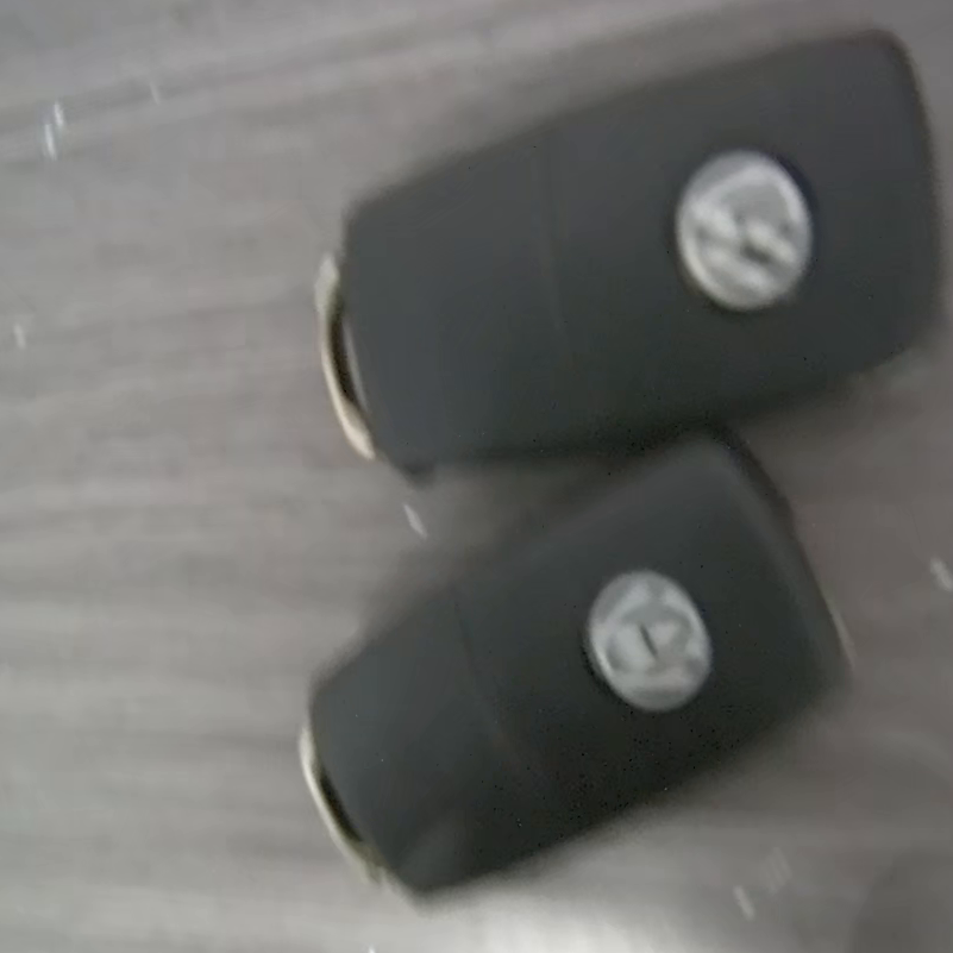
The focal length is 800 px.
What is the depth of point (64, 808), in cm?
13.2
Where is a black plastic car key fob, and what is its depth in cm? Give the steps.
Location: (634, 638)
Endpoints: (492, 558), (636, 802)
Apparent span = √((636 − 492)² + (802 − 558)²) = 283 px
Actual span ≈ 2.9 cm
Distance = focal length × actual span ÷ apparent span = 800 × 2.9 ÷ 283 = 8.2 cm
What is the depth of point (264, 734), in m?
0.12
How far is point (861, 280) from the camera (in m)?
0.07
